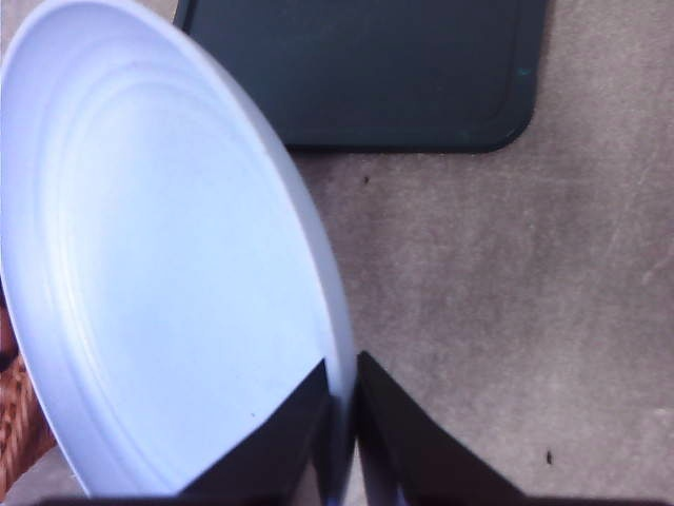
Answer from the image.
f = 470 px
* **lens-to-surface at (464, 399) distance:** 0.225 m.
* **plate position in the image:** (170, 264)
